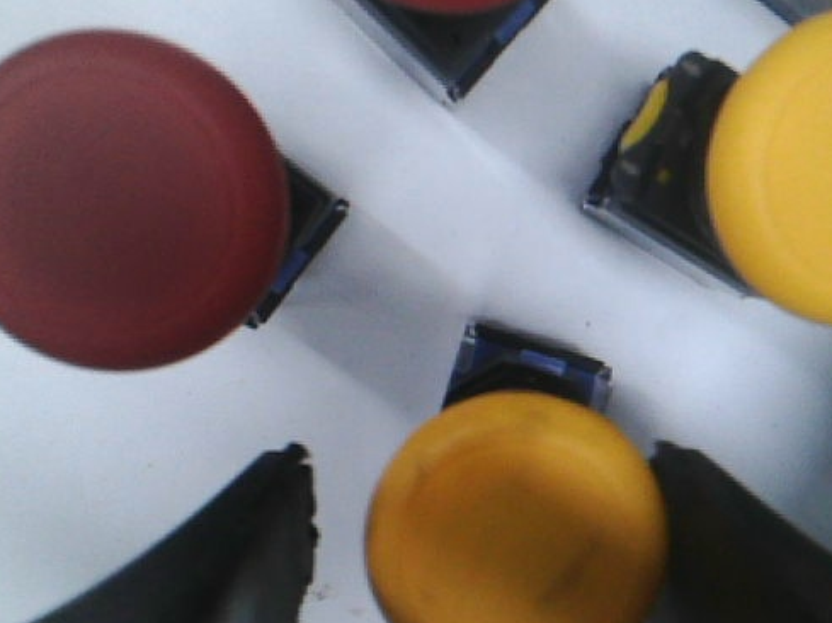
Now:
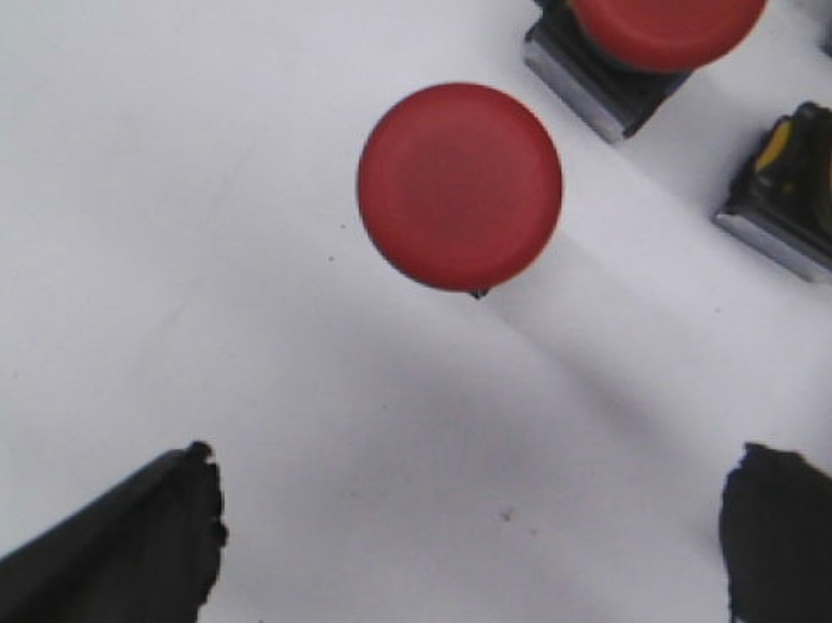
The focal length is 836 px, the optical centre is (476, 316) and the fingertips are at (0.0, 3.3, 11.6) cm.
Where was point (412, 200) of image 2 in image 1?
[21, 236]
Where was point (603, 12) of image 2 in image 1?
out of view
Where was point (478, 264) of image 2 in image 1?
[149, 327]
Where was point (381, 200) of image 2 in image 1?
out of view
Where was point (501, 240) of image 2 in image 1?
[183, 290]
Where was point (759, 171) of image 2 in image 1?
[625, 152]
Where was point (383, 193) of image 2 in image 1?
out of view
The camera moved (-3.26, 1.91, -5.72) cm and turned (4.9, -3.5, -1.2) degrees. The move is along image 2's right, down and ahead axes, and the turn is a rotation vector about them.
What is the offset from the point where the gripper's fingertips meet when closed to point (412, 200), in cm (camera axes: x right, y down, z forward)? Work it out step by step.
Match in image 1: (21, 236)
Lens distortion: small
Without the rotation = (21, 236) rotated by (-4.9, 3.5, 1.2) degrees = (88, 300)
Disparity in x = 88 - 412 = -324 px
Pixels from centre = 88 - 476 = -388 px
Depth = (focal length * move right - pixels from centre * move ahead) / disparity = (836 * (-3.26) - (-388) * (-5.72)) / (-324) = (-2725.36 - 2219.36) / (-324) = -4944.72 / (-324) = 15.3 cm
Right of the camera = (x - centre x) * depth / focal length = (412 - 476) * 15.3 / 836 = -1.2 cm
Down from the camera = (y - centre y) * depth / focal length = (200 - 316) * 15.3 / 836 = -2.1 cm
Offset = (right, down, depth) - fingertips = (-1.2, -2.1, 15.3) - (0.0, 3.3, 11.6) = (-1.2, -5.4, 3.7) cm
Would the fingertips close on that exact spot? no
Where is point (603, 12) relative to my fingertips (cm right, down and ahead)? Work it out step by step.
Match in image 1: out of view, so can't triangulate
Estimated depth ≈ 15.5 cm
Right of the camera = (x - centre x) * depth / focal length = (603 - 476) * 15.5 / 836 = 2.4 cm
Down from the camera = (y - centre y) * depth / focal length = (12 - 316) * 15.5 / 836 = -5.6 cm
Offset = (right, down, depth) - fingertips = (2.4, -5.6, 15.5) - (0.0, 3.3, 11.6) = (2.4, -8.9, 3.9) cm
Would the fingertips close on that exact spot? no
